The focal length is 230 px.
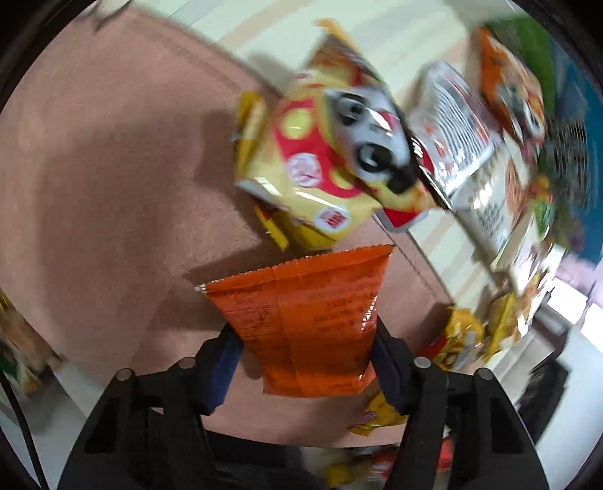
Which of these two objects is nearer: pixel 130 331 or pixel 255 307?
pixel 255 307

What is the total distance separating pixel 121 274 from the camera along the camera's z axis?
0.117 m

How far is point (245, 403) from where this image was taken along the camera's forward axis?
0.560ft

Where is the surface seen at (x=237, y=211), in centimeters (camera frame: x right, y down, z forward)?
(-3.5, -2.4, 12.6)

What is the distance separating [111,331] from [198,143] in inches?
5.90

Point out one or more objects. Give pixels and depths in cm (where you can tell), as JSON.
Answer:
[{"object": "pink mat", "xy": [113, 169], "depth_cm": 9.6}, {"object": "panda-print bag", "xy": [332, 159]}, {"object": "orange snack packet", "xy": [305, 324], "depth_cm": 10.0}]

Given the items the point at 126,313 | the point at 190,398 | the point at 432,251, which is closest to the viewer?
the point at 190,398

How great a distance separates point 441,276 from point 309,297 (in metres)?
0.147

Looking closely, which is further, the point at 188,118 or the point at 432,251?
the point at 432,251

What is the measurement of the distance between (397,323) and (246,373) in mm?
132

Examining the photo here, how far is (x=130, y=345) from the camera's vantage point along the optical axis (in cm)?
13.4

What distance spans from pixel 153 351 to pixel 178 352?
22 mm

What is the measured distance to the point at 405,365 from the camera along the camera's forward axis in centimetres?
7.8

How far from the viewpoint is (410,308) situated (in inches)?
7.20

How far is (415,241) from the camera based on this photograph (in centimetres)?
15.8

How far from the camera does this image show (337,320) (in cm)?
9.8

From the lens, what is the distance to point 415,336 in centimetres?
19.9

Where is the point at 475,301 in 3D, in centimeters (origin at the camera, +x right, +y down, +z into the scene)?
(20.5, 5.5, 21.2)
